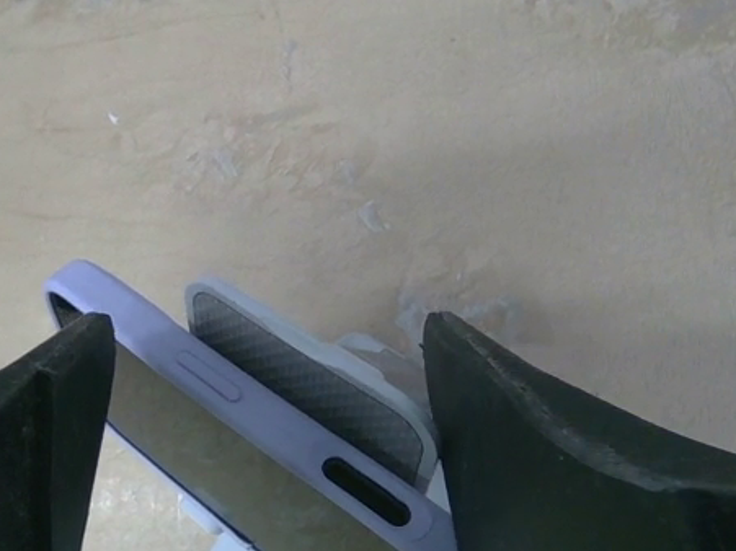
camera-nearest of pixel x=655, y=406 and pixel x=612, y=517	pixel x=612, y=517
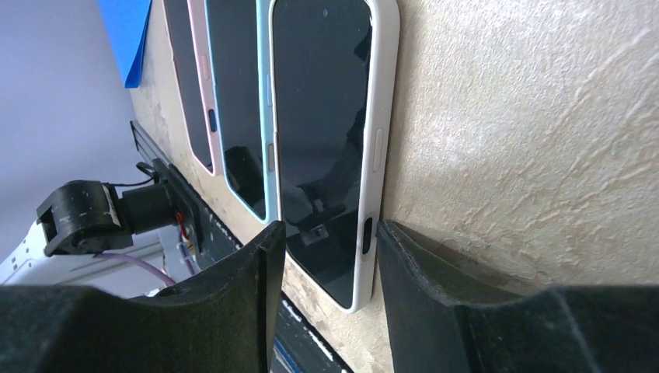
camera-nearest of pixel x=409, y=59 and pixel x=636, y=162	pixel x=636, y=162
